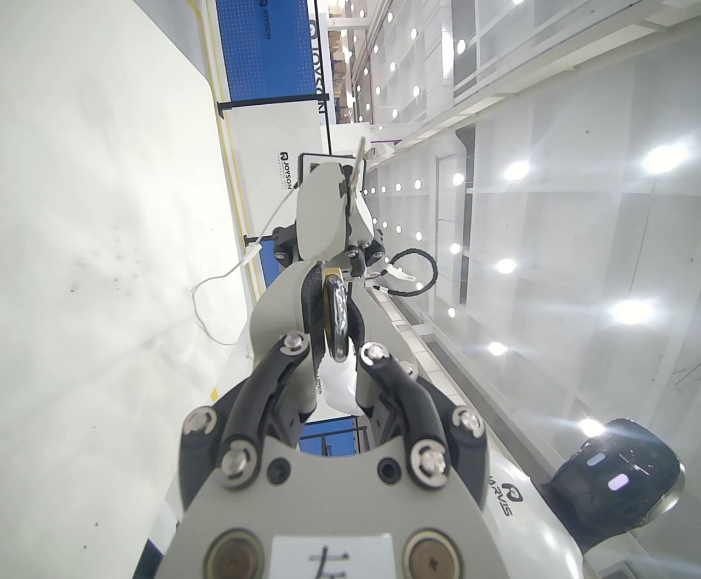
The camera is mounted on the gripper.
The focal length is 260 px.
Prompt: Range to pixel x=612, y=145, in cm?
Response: 323.0 centimetres

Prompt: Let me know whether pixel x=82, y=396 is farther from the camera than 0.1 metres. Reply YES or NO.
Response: YES

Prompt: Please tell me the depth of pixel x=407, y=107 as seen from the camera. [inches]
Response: 245.1 inches

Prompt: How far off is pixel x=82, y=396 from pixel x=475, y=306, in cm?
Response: 660.6 centimetres

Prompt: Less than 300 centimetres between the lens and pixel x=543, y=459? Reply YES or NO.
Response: NO

